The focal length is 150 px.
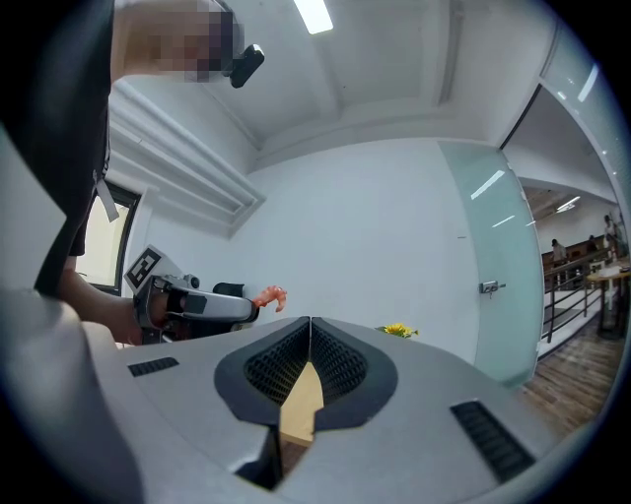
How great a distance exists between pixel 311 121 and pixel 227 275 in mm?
2439

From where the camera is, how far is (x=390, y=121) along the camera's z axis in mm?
1454

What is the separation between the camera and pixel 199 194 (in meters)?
1.358

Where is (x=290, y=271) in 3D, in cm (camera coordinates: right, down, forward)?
(-21.3, 20.1, 132.6)

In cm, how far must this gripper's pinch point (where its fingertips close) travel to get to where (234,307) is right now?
8.9

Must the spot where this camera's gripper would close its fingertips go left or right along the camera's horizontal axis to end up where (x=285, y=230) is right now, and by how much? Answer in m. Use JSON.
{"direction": "left", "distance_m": 0.272}

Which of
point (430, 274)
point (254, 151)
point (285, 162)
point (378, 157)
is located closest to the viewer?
point (430, 274)

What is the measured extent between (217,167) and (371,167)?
1.409 m

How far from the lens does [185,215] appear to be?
48.91 inches

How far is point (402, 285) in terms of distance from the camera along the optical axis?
39.36 inches

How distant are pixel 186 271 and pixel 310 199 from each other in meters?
1.439

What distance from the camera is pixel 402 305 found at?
96.9 centimetres

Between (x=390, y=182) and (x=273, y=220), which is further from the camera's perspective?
(x=273, y=220)

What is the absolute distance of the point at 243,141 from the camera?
1790mm

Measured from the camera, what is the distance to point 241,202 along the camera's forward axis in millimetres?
1666

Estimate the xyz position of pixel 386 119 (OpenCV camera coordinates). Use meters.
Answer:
(0.957, -1.700, 1.465)

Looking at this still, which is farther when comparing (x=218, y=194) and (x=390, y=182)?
(x=218, y=194)

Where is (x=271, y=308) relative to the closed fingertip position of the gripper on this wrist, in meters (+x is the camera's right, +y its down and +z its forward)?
(-0.390, 0.508, 1.208)

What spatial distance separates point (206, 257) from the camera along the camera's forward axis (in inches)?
56.37

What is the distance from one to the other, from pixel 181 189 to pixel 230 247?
0.844 metres

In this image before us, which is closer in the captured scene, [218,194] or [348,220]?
[348,220]

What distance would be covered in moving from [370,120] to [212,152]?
190.0cm

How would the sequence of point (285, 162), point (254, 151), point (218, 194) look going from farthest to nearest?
point (254, 151), point (285, 162), point (218, 194)

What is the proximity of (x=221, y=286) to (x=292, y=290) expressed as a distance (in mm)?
733

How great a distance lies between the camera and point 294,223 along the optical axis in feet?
4.636

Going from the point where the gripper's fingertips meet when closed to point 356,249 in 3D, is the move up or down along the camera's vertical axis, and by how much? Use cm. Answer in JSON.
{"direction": "up", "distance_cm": 4.9}

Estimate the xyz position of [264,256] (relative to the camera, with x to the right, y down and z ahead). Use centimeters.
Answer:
(-49.5, 7.5, 145.3)
